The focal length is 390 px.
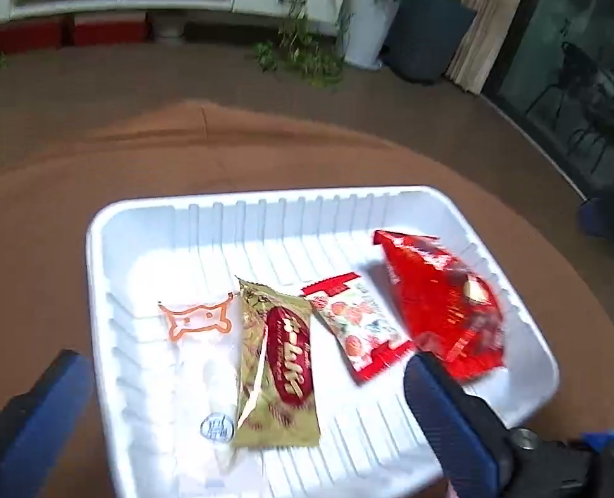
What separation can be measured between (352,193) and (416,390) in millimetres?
239

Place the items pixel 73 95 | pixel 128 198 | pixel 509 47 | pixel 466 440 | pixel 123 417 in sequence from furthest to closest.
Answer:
1. pixel 509 47
2. pixel 73 95
3. pixel 128 198
4. pixel 123 417
5. pixel 466 440

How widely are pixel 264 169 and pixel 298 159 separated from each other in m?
0.043

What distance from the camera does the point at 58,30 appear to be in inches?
60.42

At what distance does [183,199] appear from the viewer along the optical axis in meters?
0.262

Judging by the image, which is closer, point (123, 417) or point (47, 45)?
point (123, 417)

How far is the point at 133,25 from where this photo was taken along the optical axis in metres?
1.709

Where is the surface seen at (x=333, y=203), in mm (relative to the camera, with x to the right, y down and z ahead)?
(21, -36, 314)

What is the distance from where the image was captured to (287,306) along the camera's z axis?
0.234 metres

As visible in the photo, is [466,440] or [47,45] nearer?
[466,440]

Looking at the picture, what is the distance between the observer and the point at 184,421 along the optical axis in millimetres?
184

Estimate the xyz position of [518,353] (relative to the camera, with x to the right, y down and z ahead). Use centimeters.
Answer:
(17.2, 8.2, 27.3)

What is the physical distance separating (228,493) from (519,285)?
0.338m

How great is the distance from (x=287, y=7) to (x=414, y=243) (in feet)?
6.852

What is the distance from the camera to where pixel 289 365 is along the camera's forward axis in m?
0.212

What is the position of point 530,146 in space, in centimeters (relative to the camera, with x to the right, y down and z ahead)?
(156.7, -68.4, 233.1)

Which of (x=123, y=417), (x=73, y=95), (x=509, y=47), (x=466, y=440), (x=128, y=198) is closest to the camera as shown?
(x=466, y=440)

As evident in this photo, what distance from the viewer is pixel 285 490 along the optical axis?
0.582ft

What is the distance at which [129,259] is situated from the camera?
0.776 ft

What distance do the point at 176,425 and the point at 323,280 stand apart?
0.143 m

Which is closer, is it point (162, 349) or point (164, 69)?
point (162, 349)

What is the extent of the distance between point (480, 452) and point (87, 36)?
229.9cm

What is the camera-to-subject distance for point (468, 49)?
8.042 feet
